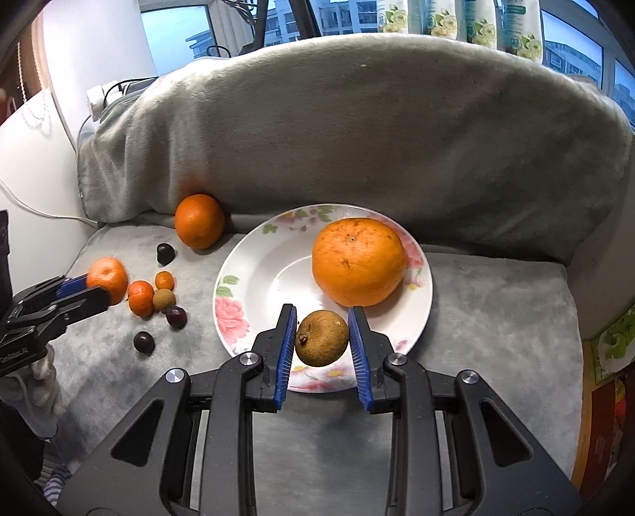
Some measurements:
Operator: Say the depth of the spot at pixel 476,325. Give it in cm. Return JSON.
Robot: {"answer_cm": 16.5}
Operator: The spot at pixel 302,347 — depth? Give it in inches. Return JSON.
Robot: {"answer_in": 4.4}
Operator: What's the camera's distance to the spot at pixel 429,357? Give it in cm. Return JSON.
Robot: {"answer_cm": 15.9}
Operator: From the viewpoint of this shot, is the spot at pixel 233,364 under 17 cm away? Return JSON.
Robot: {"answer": true}
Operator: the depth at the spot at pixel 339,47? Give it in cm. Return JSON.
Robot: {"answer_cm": 12.6}
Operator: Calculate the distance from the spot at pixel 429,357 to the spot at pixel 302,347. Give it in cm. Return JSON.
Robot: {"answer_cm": 10.8}
